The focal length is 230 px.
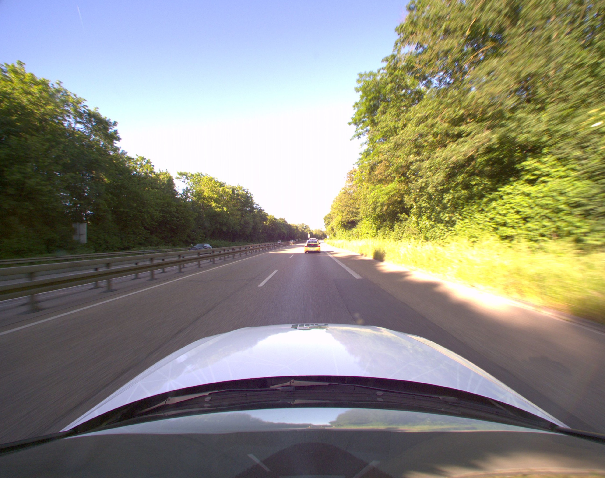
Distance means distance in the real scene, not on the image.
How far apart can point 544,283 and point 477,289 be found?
6.24ft

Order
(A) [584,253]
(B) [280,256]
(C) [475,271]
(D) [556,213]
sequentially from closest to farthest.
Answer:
1. (A) [584,253]
2. (C) [475,271]
3. (D) [556,213]
4. (B) [280,256]

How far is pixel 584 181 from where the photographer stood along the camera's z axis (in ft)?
24.2

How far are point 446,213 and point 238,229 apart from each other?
180 feet

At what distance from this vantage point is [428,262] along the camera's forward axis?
380 inches

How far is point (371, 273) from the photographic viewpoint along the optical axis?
32.5 feet

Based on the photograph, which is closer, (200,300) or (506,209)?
(200,300)

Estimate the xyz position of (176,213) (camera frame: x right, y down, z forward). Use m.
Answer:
(-21.40, -3.96, 37.06)

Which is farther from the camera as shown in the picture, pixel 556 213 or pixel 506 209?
pixel 506 209

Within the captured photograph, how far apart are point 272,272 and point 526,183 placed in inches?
455

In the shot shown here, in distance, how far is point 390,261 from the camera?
46.3ft

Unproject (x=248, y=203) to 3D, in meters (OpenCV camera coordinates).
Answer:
(-20.31, -11.60, 78.94)

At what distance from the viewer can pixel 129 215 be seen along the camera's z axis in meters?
29.3

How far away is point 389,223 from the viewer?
2459 cm

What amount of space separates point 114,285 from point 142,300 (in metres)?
4.58

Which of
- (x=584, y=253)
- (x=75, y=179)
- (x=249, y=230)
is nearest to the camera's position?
(x=584, y=253)

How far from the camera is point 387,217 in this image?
90.4 ft

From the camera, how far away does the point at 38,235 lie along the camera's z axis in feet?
62.6

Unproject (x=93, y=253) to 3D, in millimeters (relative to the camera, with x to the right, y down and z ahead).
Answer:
(-19855, 1466, 21099)

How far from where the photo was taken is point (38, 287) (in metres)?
5.19

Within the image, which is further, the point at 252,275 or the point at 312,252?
the point at 312,252

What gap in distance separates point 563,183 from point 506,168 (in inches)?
178

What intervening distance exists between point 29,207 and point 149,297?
2087 cm
